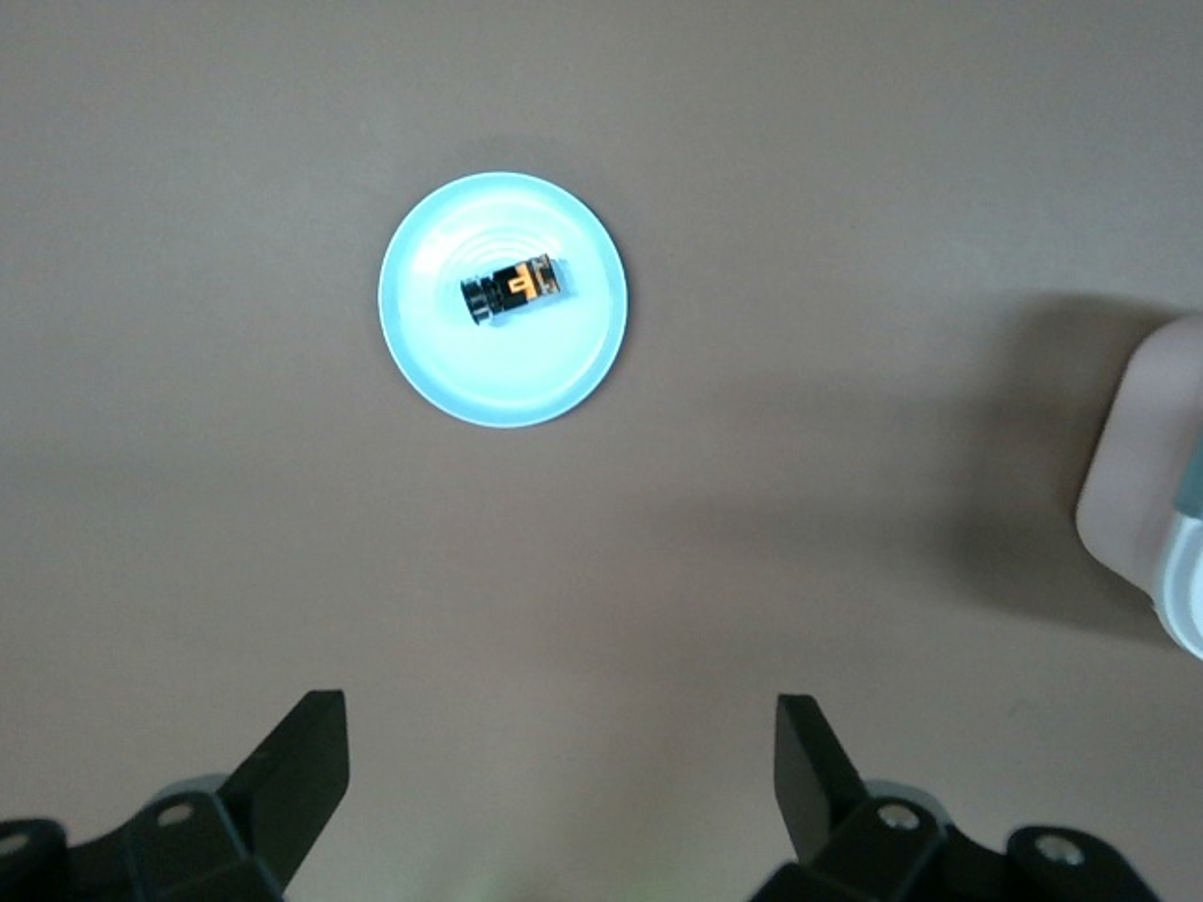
estimated width of the blue plate	18.5 centimetres.
